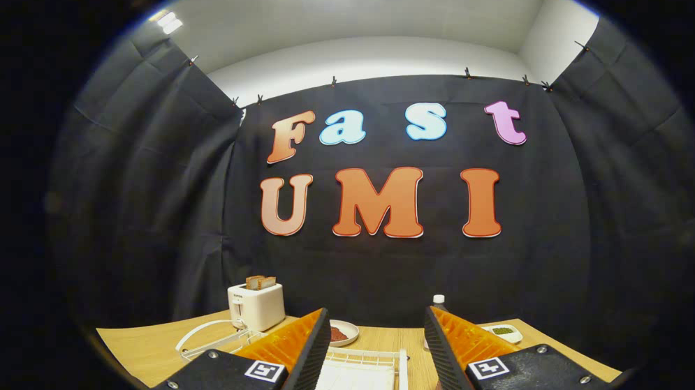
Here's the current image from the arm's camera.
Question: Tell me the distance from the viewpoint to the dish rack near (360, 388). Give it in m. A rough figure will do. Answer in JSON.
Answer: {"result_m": 0.27}

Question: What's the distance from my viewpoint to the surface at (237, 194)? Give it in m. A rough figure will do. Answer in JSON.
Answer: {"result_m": 1.10}

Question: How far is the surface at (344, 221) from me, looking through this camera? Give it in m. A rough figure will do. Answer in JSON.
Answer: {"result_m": 0.89}

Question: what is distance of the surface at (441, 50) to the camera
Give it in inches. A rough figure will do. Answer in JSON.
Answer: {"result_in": 46}

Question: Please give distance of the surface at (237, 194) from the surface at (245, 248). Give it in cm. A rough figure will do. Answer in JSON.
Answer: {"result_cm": 32}

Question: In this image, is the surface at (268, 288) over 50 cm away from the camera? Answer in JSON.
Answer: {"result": true}

